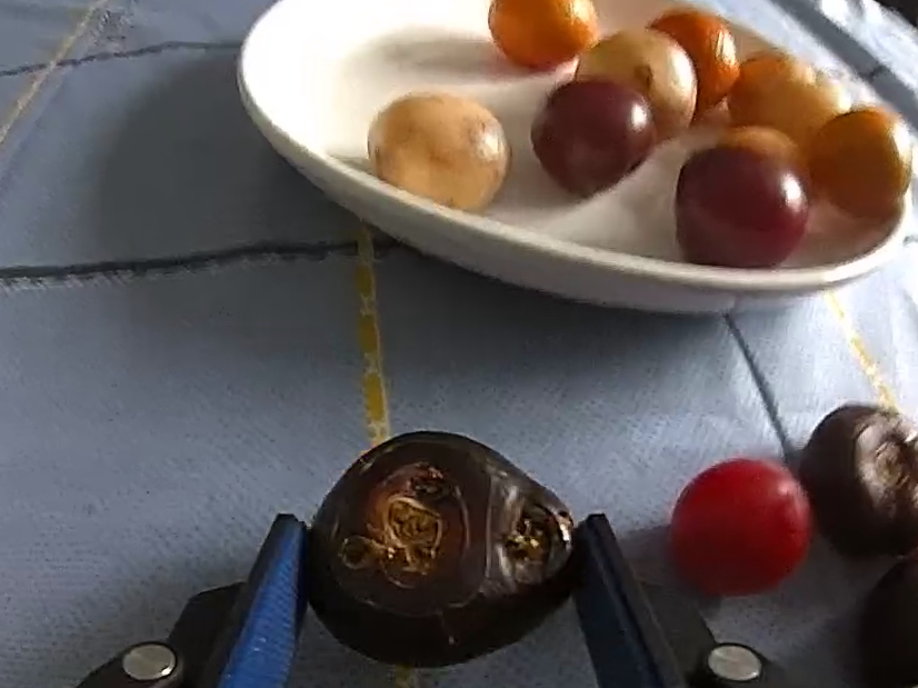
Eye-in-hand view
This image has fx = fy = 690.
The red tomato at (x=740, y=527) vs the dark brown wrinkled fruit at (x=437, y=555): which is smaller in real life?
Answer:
red tomato
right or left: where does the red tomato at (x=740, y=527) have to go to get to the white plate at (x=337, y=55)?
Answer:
left
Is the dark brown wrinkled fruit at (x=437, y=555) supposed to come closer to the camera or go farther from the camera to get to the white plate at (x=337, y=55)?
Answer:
farther
